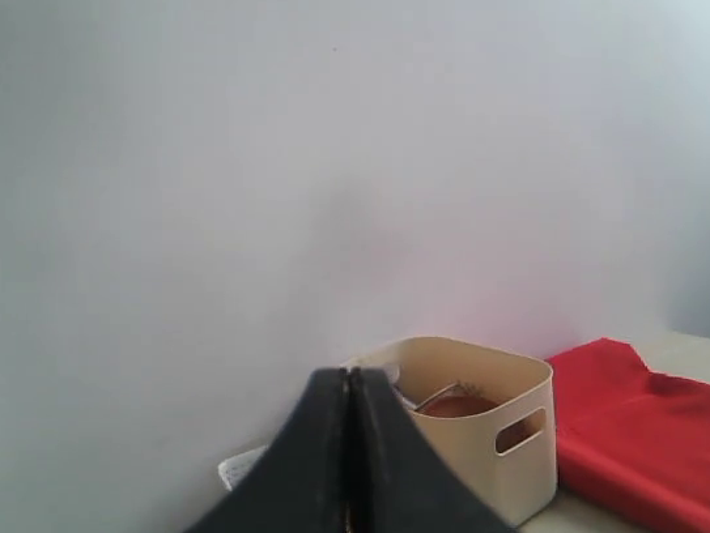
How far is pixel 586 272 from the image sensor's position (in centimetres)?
102.0

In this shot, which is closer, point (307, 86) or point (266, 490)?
point (266, 490)

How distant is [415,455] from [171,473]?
71.1 cm

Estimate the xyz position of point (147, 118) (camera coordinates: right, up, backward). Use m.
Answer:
(-0.217, 0.155, -0.667)

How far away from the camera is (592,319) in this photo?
1041mm

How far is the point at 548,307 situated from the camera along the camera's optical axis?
0.989 metres

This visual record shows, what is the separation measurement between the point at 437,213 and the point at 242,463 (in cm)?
39.9

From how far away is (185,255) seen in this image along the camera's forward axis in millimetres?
706

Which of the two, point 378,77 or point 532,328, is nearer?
point 378,77

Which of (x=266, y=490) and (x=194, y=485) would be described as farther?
(x=194, y=485)

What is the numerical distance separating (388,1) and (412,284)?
360 millimetres

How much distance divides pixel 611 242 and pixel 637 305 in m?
0.129

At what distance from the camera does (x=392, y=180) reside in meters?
0.824

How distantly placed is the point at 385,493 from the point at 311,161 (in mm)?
706

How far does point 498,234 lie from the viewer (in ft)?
3.027

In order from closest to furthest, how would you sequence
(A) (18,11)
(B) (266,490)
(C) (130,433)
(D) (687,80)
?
(B) (266,490)
(A) (18,11)
(C) (130,433)
(D) (687,80)

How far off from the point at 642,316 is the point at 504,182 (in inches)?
15.20

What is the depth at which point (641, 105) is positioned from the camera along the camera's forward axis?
1033mm

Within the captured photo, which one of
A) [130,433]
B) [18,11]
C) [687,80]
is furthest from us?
[687,80]

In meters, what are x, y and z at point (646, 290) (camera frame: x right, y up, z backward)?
(0.488, -0.040, -1.095)

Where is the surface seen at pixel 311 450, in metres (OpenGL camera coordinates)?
(-0.006, -0.024, -0.087)

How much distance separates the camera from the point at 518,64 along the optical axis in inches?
35.44

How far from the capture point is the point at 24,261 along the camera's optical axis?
631 mm
